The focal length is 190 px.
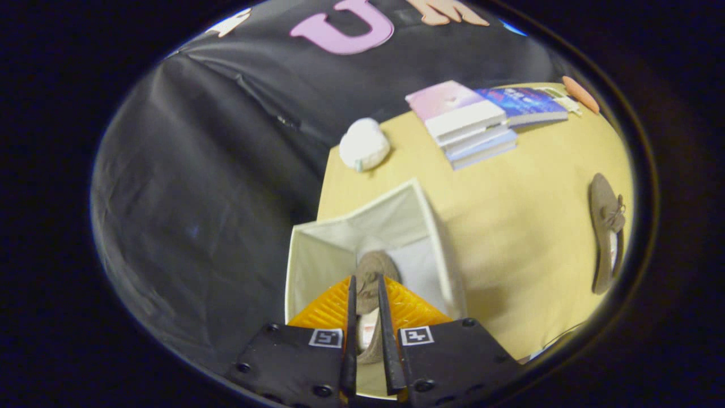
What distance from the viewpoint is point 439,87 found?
375 millimetres

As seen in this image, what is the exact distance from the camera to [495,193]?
0.29 m

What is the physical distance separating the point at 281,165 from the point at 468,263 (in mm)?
648

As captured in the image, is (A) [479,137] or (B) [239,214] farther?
(B) [239,214]

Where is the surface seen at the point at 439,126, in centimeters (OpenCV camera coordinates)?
(13.3, -18.4, 29.8)

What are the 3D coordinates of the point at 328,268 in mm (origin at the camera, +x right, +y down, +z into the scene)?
(-67, 110, 295)

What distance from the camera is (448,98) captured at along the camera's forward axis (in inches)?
12.99

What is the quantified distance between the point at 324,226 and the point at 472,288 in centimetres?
26.0

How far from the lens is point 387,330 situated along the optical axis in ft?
0.25

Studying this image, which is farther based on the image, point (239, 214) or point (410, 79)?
point (410, 79)

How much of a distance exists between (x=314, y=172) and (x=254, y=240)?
0.40 m

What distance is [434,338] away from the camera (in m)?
0.06

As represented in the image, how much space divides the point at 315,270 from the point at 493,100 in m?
0.56

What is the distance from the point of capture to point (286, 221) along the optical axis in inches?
22.09

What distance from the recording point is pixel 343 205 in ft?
1.70

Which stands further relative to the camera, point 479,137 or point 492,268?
point 479,137

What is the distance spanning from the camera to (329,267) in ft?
0.98
